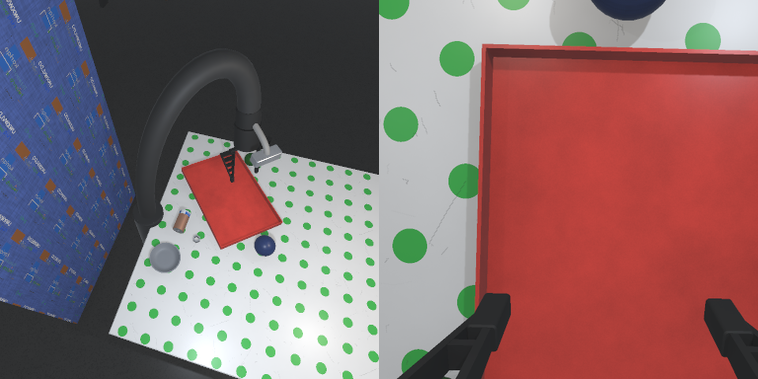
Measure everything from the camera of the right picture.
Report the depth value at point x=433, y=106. Approximately 25.6 cm.
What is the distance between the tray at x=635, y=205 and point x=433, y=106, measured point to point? Approximately 15.1 cm.
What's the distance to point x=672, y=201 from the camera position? Approximately 24.1 cm.
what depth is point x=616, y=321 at Approximately 24.5 cm.
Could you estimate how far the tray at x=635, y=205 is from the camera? Approximately 24.3 cm.
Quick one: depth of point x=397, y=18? Approximately 25.7 cm.
